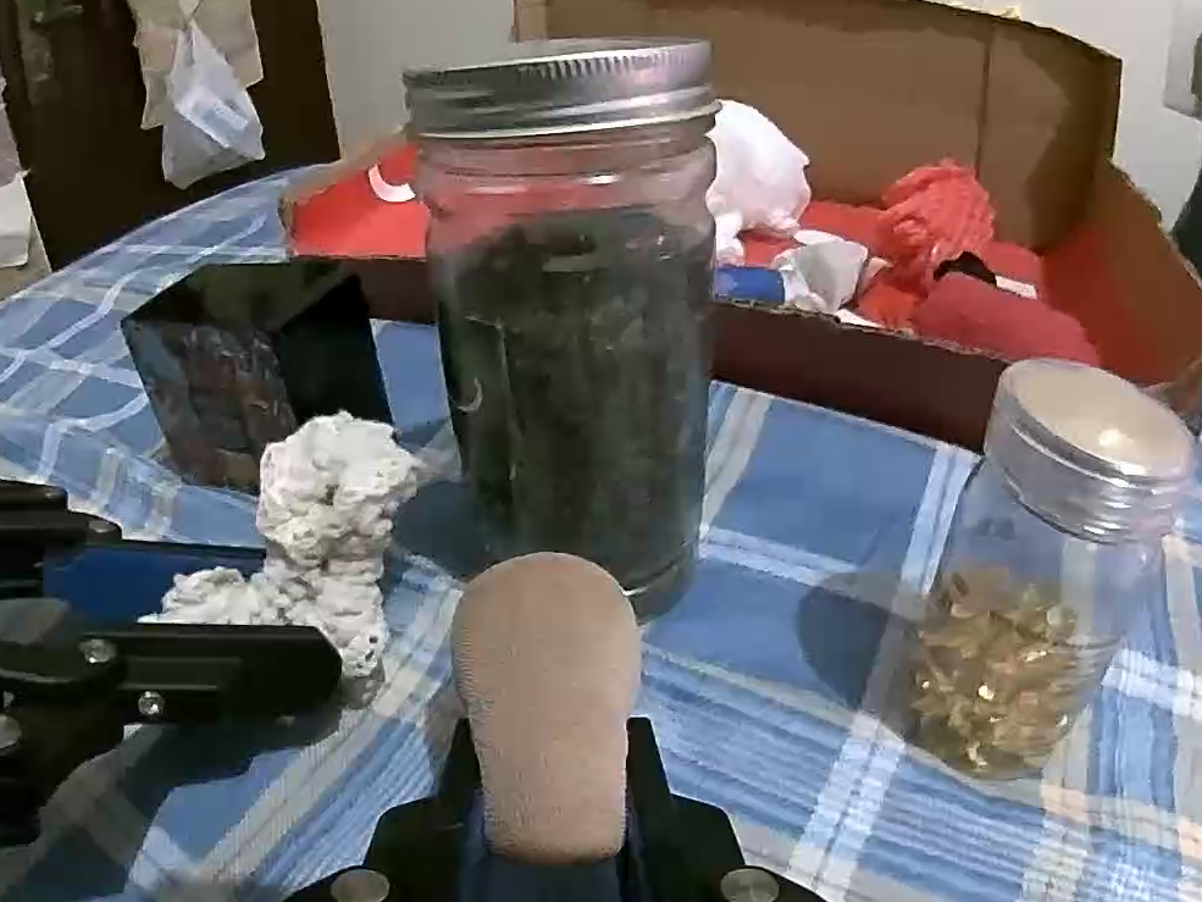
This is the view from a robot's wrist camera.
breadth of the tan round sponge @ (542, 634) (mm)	24
